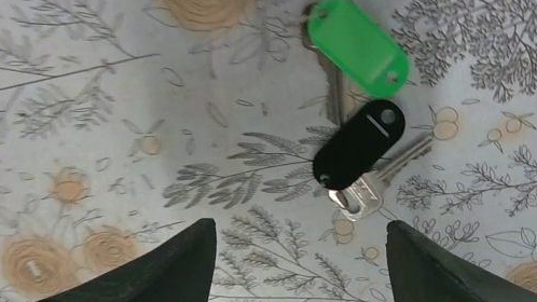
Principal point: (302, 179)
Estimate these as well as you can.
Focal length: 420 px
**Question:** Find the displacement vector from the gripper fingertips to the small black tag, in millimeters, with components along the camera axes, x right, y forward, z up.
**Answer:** (31, 36, 39)

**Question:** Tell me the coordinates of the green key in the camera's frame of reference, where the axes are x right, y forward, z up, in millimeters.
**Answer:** (16, 167, 59)

